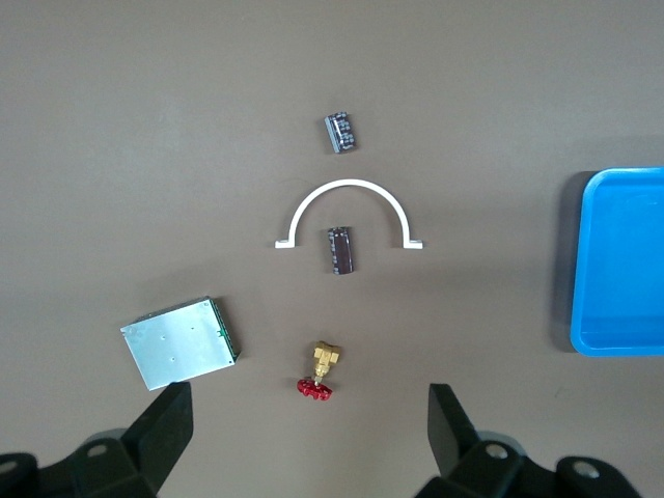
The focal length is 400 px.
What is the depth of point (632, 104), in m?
0.535
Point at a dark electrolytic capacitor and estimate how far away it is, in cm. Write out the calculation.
Location: (339, 241)
Edges: (337, 227), (343, 274)
Size in the image = √((343 - 337)² + (274 - 227)²) = 47 px
Actual size ≈ 6.4 cm
Depth = focal length · actual size / size in the image = 400 · 6.4 / 47 = 54.5 cm
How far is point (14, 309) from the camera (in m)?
0.570
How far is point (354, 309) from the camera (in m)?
0.580
